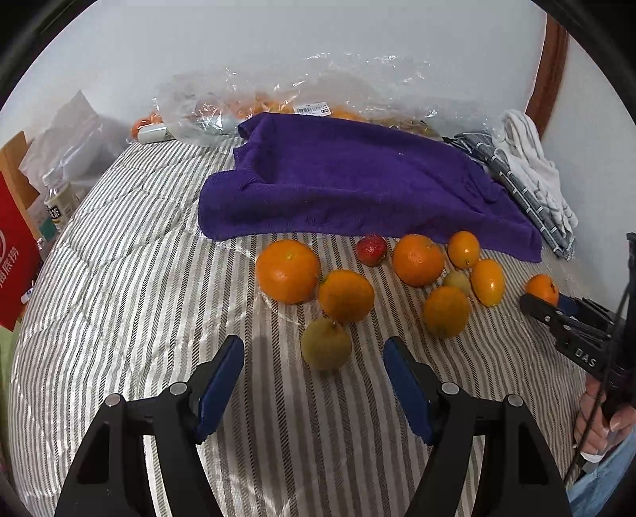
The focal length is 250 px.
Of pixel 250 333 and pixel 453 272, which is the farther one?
pixel 453 272

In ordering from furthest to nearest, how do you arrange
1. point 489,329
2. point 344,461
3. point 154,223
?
point 154,223, point 489,329, point 344,461

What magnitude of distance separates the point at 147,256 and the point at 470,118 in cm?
55.7

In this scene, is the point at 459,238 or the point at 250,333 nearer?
the point at 250,333

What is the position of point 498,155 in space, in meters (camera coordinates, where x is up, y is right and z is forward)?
(0.228, 0.347, 0.322)

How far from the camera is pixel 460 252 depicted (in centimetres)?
18.2

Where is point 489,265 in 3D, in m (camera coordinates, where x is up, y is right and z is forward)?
(0.009, 0.145, 0.165)

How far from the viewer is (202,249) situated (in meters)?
0.170

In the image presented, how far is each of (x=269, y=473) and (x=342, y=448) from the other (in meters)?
0.039

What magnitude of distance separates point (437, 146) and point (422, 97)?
11.8 cm

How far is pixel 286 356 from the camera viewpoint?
13.1 centimetres

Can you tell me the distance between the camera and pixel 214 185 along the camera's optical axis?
156 millimetres

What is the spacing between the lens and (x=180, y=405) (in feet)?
0.208

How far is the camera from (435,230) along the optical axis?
7.80 inches

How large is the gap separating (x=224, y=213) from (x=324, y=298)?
0.311ft

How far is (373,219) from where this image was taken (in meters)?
0.187

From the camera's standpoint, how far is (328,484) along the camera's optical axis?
88mm

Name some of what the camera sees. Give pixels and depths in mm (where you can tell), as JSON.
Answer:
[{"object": "clear plastic bag", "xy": [318, 88]}, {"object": "striped quilt", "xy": [139, 278], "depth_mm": 145}, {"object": "red paper bag", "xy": [16, 255]}, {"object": "greenish-brown fruit", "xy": [326, 344], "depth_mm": 116}]
